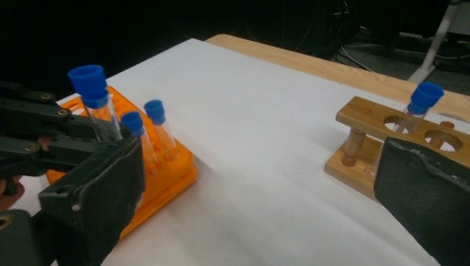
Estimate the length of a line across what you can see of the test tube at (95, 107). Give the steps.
True span: about 4.5 cm
Endpoints: (83, 65), (105, 141)
Span in the image = sqrt((105 - 83)^2 + (141 - 65)^2) = 79 px
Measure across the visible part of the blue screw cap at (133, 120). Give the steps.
True span: about 2.1 cm
Endpoints: (127, 113), (143, 133)
Span in the image = sqrt((143 - 127)^2 + (133 - 113)^2) = 26 px
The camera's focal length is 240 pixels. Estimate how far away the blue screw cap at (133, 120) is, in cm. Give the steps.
Depth = focal length * true span / span in the image = 240 * 2.1 / 26 = 19.4 cm
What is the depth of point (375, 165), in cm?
24.1
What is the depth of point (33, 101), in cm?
16.5
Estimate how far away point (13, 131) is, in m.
0.162
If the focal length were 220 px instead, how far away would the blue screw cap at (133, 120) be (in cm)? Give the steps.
Depth = focal length * true span / span in the image = 220 * 2.1 / 26 = 17.8 cm
